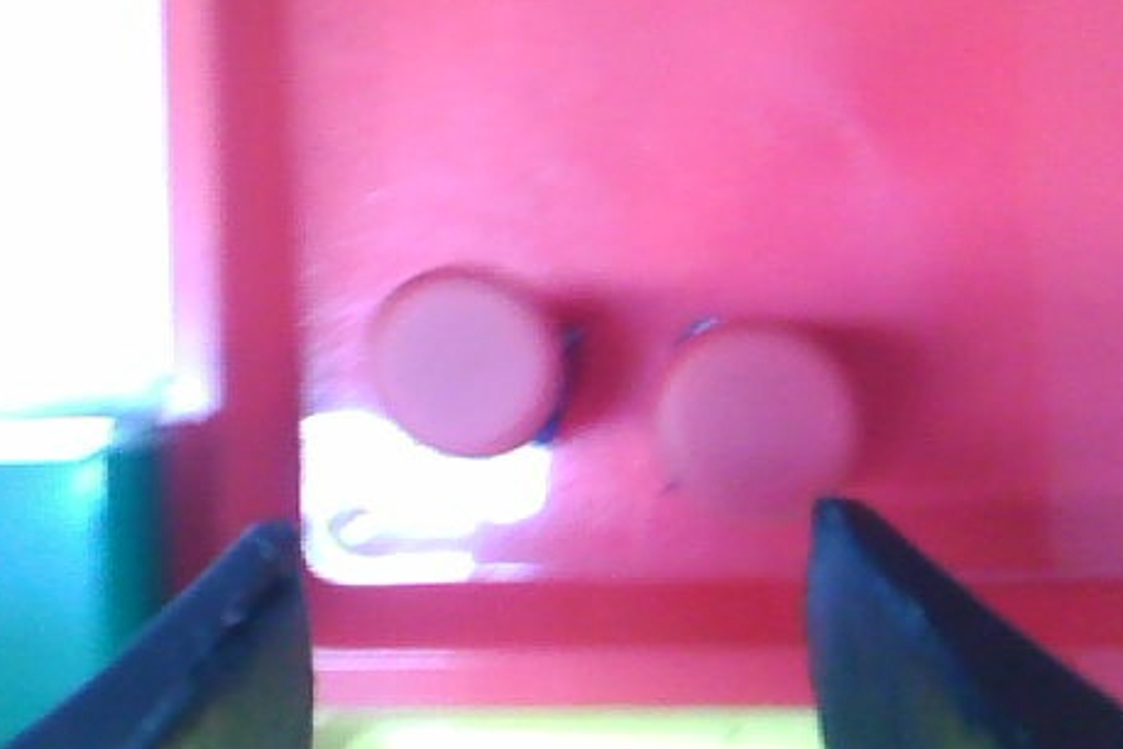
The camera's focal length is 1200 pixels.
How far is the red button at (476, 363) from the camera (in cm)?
22.3
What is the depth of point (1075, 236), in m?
0.293
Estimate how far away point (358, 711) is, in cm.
26.9
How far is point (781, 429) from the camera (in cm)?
21.9
